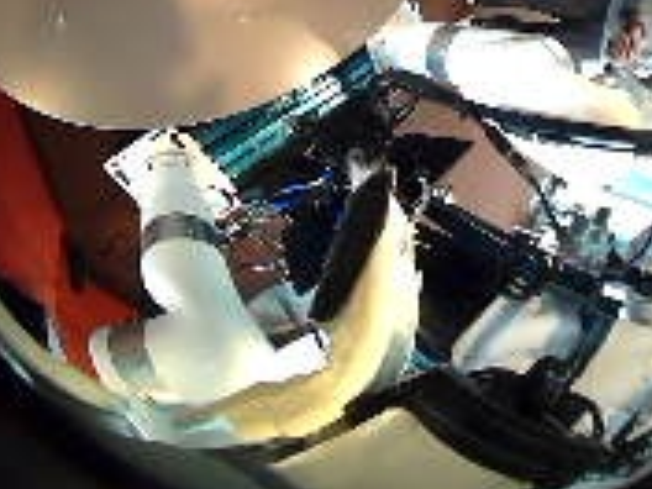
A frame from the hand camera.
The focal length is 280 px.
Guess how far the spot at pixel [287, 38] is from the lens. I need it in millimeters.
278 mm
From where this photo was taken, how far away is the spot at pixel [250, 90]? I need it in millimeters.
312 mm
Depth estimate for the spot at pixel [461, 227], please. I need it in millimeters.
785 mm
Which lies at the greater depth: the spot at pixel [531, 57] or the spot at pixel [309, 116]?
the spot at pixel [309, 116]
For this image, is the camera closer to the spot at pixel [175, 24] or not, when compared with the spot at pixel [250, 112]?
yes
